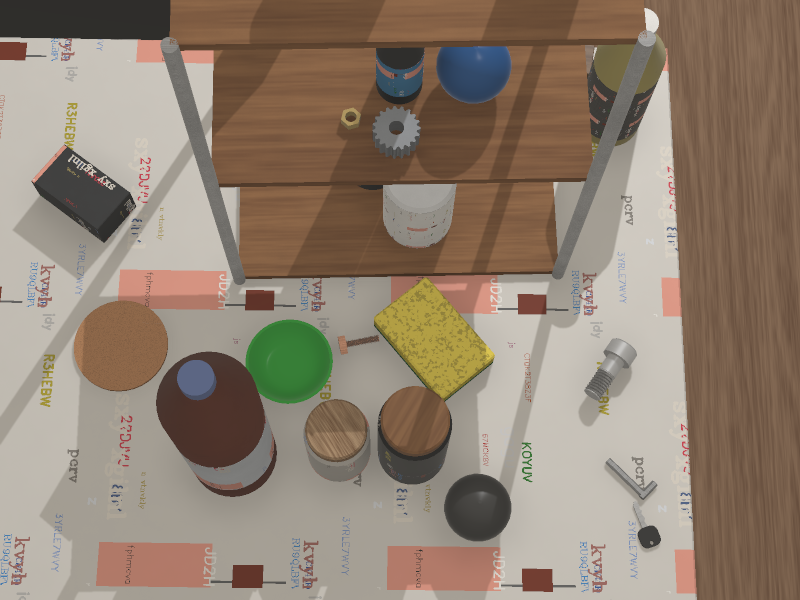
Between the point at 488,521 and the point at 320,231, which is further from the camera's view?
the point at 320,231

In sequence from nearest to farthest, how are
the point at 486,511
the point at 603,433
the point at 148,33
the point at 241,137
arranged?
the point at 241,137 → the point at 486,511 → the point at 603,433 → the point at 148,33

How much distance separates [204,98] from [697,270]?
106.9 cm

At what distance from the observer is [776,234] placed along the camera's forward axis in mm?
2339

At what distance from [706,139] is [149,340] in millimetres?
1269

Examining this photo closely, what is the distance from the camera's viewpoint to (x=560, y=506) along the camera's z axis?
1.408 metres

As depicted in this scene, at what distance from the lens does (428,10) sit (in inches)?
39.12

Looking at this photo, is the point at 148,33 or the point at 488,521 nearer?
the point at 488,521

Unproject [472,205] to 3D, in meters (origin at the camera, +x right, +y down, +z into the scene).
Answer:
(0.078, -0.102, 1.497)

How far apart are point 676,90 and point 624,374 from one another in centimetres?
109.3

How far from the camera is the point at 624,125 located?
1480 mm

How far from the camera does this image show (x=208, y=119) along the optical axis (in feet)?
5.032

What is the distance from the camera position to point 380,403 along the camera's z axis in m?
1.438

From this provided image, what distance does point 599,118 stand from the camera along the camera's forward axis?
147.6cm

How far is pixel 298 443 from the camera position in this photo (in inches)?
56.06

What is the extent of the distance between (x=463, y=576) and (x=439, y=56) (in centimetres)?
51.9

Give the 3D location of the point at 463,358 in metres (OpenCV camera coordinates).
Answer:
(0.065, 0.060, 1.428)
